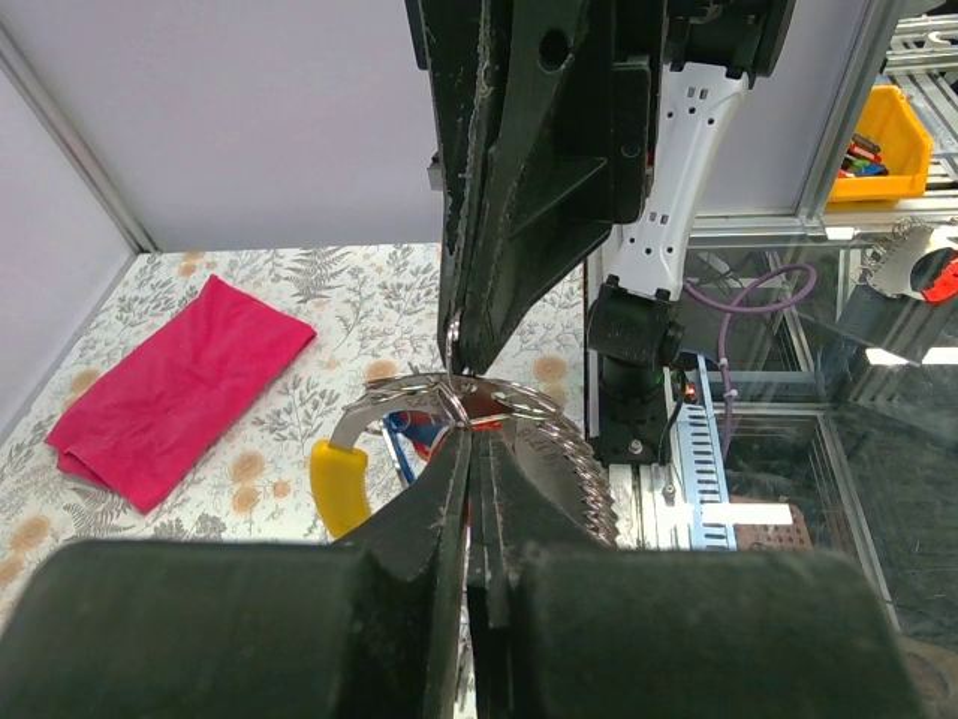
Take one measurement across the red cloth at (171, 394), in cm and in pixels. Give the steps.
Physical span ≈ 29.5 cm
Opposite edges: (91, 480), (258, 301)
Span in the image = √((258 − 91)² + (480 − 301)²) = 245 px
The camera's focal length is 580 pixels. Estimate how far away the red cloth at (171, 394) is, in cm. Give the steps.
Depth = focal length × physical span / span in the image = 580 × 29.5 / 245 = 69.8 cm
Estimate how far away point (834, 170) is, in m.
0.74
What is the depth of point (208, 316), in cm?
78.7
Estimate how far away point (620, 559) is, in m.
0.03
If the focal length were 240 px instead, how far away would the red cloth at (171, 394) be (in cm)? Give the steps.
Depth = focal length × physical span / span in the image = 240 × 29.5 / 245 = 28.9 cm
